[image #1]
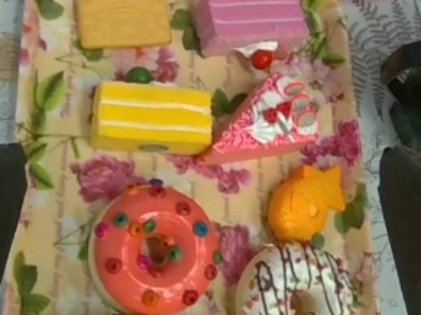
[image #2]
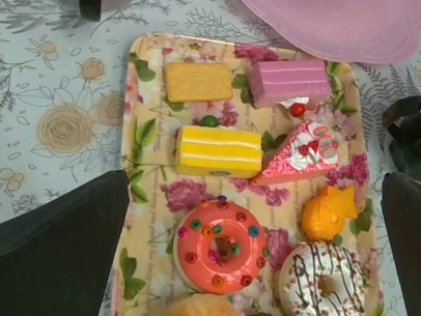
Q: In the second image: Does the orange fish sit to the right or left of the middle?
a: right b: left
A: a
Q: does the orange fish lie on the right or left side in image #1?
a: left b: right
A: b
